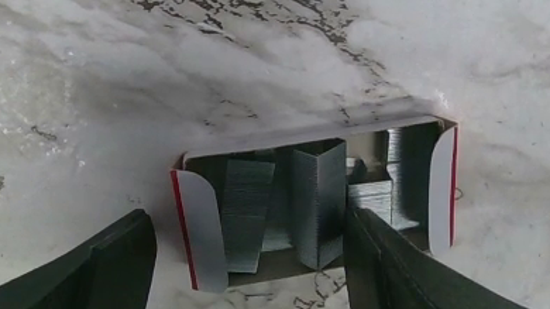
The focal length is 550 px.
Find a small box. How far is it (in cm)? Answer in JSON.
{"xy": [399, 158], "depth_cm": 14.9}
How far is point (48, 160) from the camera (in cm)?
14.1
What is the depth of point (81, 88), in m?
0.134
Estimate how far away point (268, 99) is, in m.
0.142
